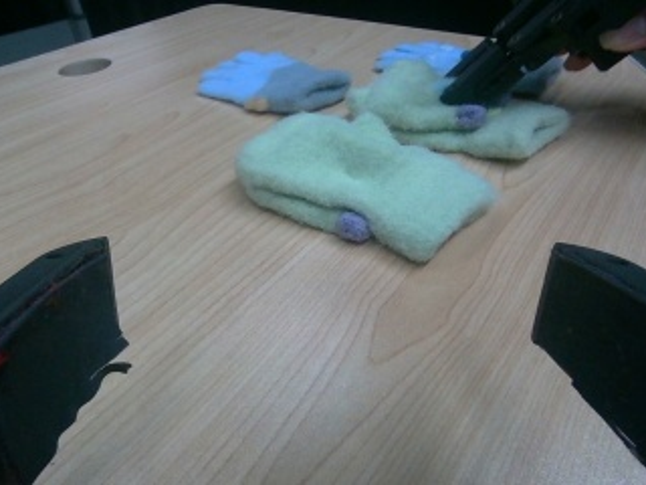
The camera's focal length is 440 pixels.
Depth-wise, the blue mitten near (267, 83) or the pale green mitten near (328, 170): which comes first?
The pale green mitten
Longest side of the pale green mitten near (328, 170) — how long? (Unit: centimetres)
11.0 centimetres
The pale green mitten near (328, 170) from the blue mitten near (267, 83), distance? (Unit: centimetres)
14.2 centimetres
